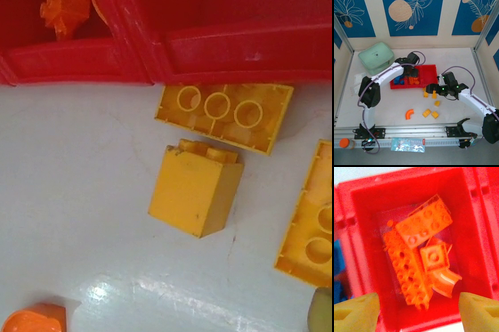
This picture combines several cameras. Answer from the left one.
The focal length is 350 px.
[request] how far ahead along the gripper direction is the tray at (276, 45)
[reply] 7.7 centimetres
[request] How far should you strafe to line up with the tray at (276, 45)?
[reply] right by 5.5 centimetres
